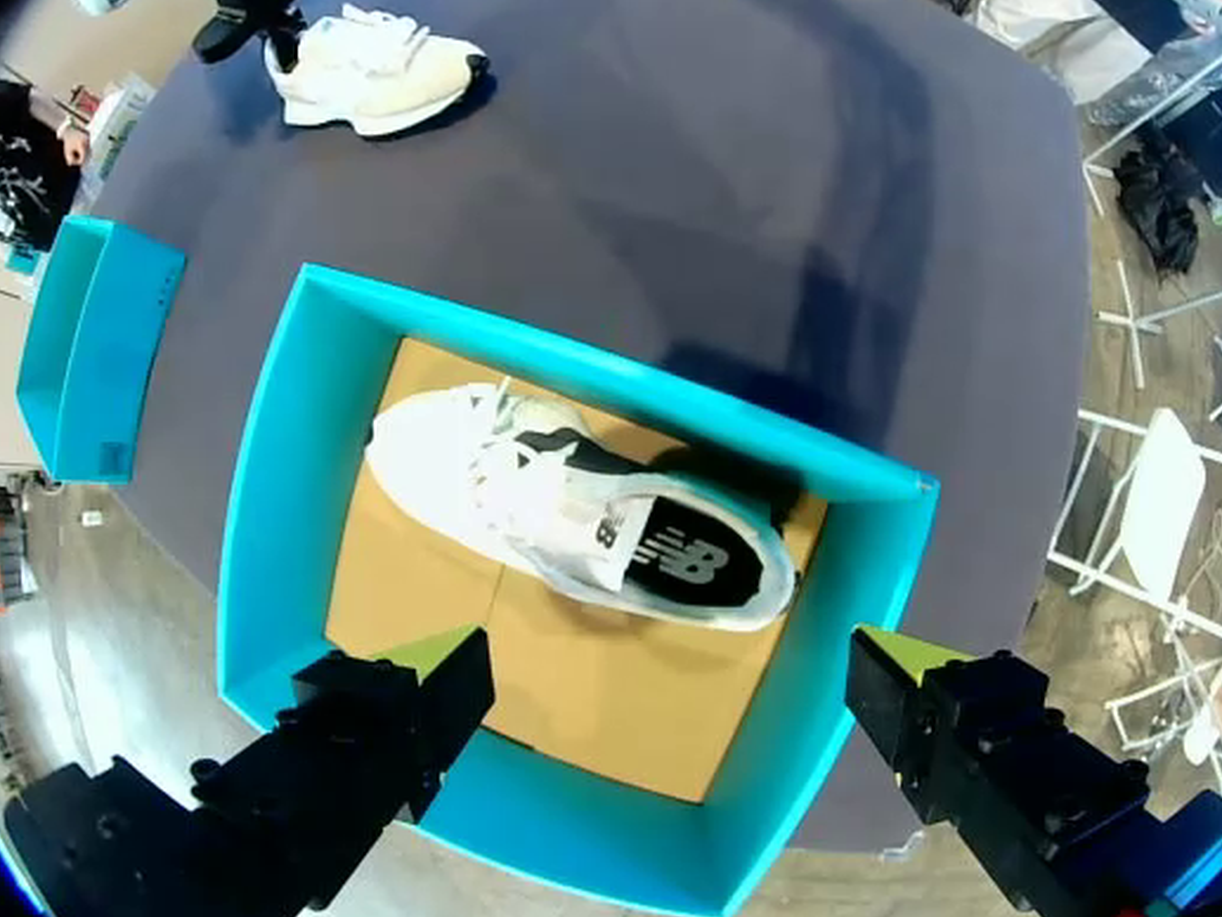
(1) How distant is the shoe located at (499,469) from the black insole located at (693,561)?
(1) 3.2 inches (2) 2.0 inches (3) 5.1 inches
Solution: (3) 5.1 inches
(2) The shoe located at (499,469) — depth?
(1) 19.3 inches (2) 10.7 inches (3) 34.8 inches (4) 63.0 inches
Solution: (2) 10.7 inches
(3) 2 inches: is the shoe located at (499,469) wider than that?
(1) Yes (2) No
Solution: (1) Yes
